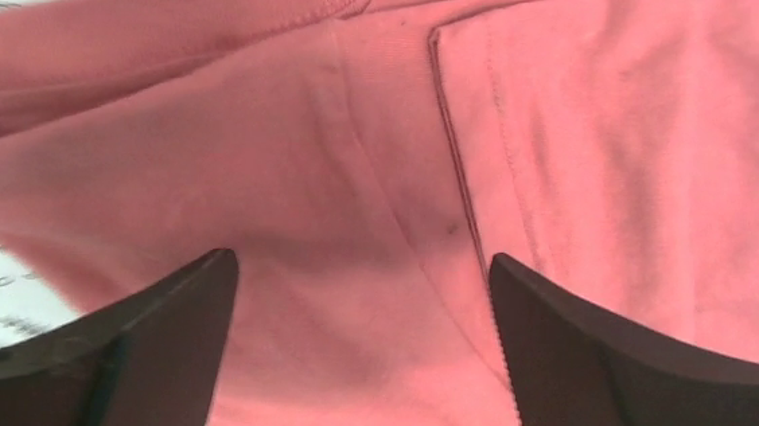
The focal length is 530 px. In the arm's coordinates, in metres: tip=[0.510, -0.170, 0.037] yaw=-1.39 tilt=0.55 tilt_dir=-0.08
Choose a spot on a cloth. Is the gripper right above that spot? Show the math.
Cloth: at (543, 69)
Where the gripper would land: (350, 237)
Error right in the image: about 0.056 m
Error up in the image: about 0.052 m
Image right, in the arm's axes = (cos(yaw), sin(yaw)) = (cos(-1.39), sin(-1.39)) = (0.180, -0.984)
Image up, in the arm's axes = (-sin(yaw), cos(yaw)) = (0.984, 0.180)
Move = error right * image right + error up * image up = 0.056 * (0.180, -0.984) + 0.052 * (0.984, 0.180) = (0.061, -0.046) m
Goal = tip + move = (0.510, -0.170) + (0.061, -0.046) = (0.571, -0.216) m
Distance to move = sqrt(0.061^2 + (-0.046)^2) = 0.076 m
Lined up (within 0.02 m)? 0.076 >= 0.02, so no
